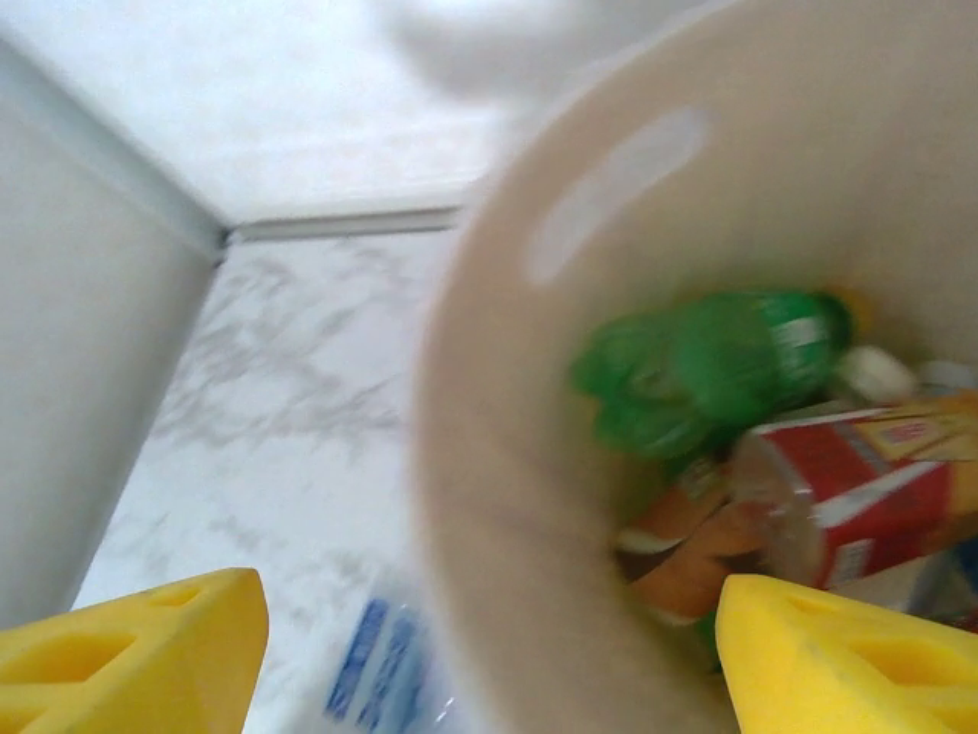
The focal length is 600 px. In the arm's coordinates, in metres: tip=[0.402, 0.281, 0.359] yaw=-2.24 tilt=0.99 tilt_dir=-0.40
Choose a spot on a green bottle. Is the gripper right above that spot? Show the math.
Green bottle: at (711, 367)
Spot straight below the gripper: (699, 679)
Gap right in the picture ≈ 0.039 m
Gap up in the picture ≈ 0.102 m
Picture right, in the arm's axes = (cos(yaw), sin(yaw)) = (cos(-2.24), sin(-2.24)) = (-0.620, -0.784)
Picture up, in the arm's axes = (-sin(yaw), cos(yaw)) = (0.784, -0.620)
Move = gap right * picture right + gap up * picture up = 0.039 * (-0.620, -0.784) + 0.102 * (0.784, -0.620) = (0.056, -0.094) m
Target = tip + move = (0.402, 0.281) + (0.056, -0.094) = (0.458, 0.187) m
Distance to move = sqrt(0.056^2 + (-0.094)^2) = 0.109 m
Lined up (within 0.02 m)? 0.109 >= 0.02, so no
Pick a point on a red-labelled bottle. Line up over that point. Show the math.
Red-labelled bottle: at (856, 477)
Spot straight below the gripper: (699, 679)
Gap right in the picture ≈ 0.079 m
Gap up in the picture ≈ 0.056 m
Picture right, in the arm's axes = (cos(yaw), sin(yaw)) = (cos(-2.24), sin(-2.24)) = (-0.620, -0.784)
Picture up, in the arm's axes = (-sin(yaw), cos(yaw)) = (0.784, -0.620)
Move = gap right * picture right + gap up * picture up = 0.079 * (-0.620, -0.784) + 0.056 * (0.784, -0.620) = (-0.005, -0.097) m
Target = tip + move = (0.402, 0.281) + (-0.005, -0.097) = (0.397, 0.184) m
Distance to move = sqrt((-0.005)^2 + (-0.097)^2) = 0.097 m
Lined up to begin with (within 0.02 m)? 0.097 >= 0.02, so no
